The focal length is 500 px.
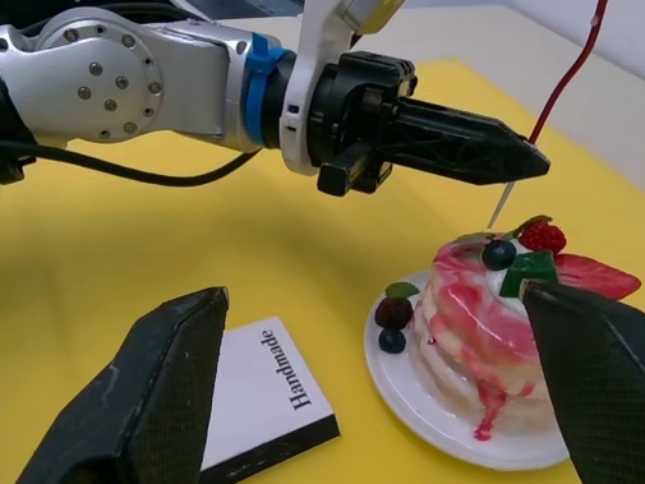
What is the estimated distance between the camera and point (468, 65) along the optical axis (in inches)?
22.51

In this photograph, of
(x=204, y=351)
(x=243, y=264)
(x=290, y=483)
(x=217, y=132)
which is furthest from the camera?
(x=243, y=264)

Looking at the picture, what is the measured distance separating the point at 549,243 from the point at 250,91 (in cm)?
15.5

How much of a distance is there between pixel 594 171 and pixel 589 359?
0.418 meters

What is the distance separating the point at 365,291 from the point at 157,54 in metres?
0.170

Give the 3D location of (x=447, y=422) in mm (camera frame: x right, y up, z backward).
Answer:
(58, -83, -226)

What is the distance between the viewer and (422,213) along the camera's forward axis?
35.8 centimetres

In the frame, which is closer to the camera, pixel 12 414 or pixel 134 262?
pixel 12 414

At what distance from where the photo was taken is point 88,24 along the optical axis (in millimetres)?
221

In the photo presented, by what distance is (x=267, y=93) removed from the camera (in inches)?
9.46

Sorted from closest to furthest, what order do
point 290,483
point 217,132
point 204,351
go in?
point 204,351
point 290,483
point 217,132

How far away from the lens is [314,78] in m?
0.226

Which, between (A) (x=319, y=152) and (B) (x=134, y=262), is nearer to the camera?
(A) (x=319, y=152)

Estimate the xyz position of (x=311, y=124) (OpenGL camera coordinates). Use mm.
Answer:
(-5, 55, -231)

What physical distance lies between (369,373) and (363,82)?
0.145 meters

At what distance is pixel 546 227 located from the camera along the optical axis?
0.217 m

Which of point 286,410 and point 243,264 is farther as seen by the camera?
point 243,264

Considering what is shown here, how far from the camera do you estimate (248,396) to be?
23.0 centimetres

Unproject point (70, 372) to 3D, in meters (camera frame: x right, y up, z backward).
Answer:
(-0.121, -0.063, -0.239)

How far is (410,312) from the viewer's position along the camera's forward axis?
260 millimetres

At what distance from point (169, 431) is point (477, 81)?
553 mm

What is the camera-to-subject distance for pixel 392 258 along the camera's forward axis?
320 mm

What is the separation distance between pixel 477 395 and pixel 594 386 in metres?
0.152
